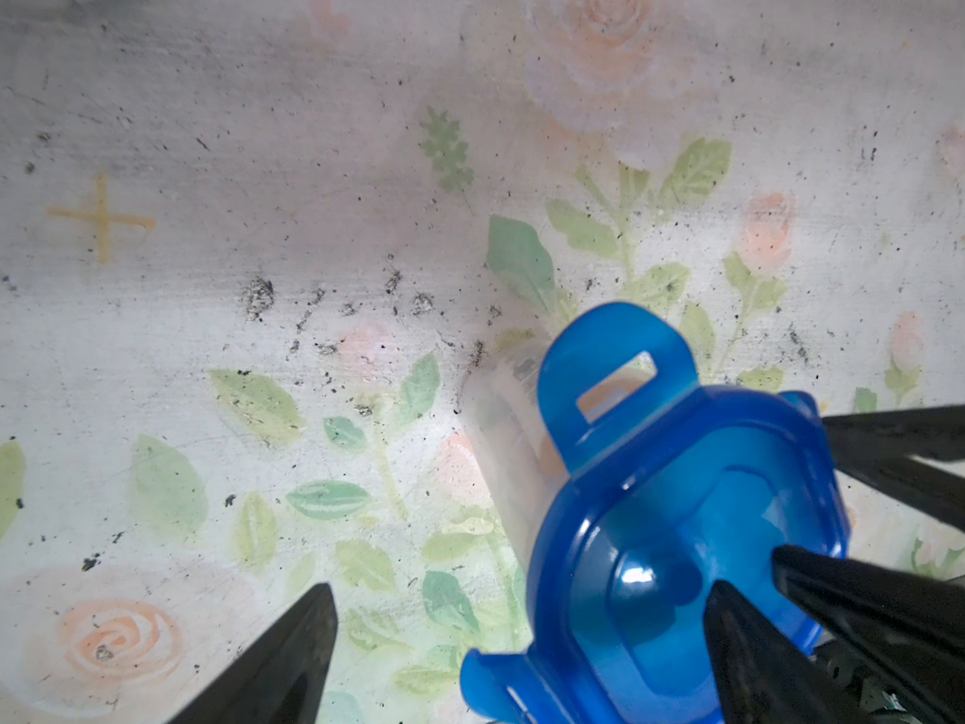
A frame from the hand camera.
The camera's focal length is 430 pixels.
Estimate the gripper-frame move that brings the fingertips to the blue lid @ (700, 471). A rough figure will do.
0.04 meters right, 0.02 meters up and 0.02 meters forward
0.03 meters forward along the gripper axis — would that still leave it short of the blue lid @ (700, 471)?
nope
